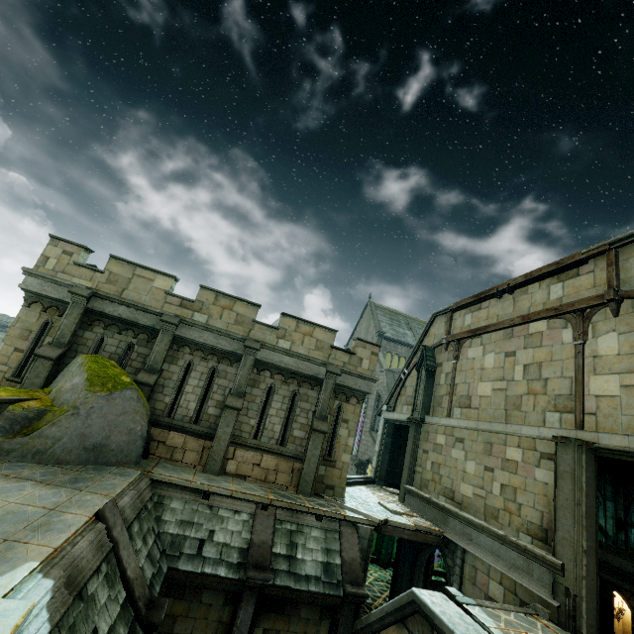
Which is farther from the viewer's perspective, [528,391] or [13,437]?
[528,391]

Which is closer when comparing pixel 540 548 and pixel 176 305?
pixel 540 548

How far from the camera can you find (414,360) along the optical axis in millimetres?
19172

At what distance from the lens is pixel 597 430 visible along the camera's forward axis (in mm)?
8789

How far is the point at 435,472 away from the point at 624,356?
27.5 ft

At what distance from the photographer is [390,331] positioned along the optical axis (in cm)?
4081

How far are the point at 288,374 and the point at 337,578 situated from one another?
6803 mm

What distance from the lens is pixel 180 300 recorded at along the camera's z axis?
41.4ft

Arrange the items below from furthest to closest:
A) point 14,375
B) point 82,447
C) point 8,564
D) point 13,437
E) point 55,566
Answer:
point 14,375 > point 82,447 > point 13,437 > point 55,566 > point 8,564

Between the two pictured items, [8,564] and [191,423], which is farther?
[191,423]

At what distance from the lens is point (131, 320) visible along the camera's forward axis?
11.9m

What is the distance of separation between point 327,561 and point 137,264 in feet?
40.7

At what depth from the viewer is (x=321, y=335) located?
13867 mm

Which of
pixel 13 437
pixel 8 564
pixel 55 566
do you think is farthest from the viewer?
pixel 13 437

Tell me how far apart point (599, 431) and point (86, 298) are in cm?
1679

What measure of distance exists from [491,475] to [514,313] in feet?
20.7

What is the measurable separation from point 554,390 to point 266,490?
10195 mm

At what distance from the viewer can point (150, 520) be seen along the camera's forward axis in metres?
8.47

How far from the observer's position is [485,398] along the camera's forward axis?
1295 cm

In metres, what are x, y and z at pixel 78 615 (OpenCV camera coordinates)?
(-3.40, 4.26, 4.52)

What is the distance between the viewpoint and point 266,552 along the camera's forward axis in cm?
925

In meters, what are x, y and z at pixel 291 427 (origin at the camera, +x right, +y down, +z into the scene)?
(-1.02, 4.45, 12.78)

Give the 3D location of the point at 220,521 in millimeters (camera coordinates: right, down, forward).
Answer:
(-2911, 6166, 9555)
